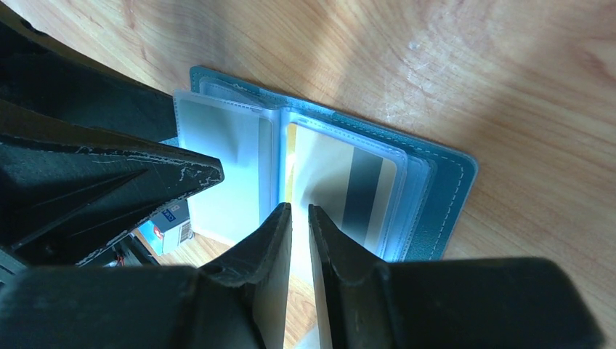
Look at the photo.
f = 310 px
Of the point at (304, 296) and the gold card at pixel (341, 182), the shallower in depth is the gold card at pixel (341, 182).
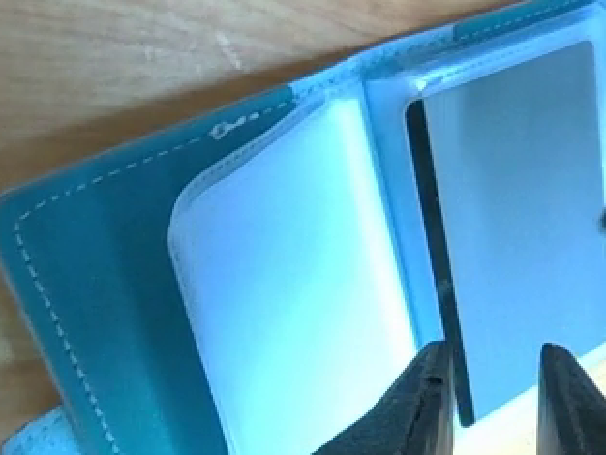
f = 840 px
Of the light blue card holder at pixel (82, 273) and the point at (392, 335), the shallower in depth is the light blue card holder at pixel (82, 273).
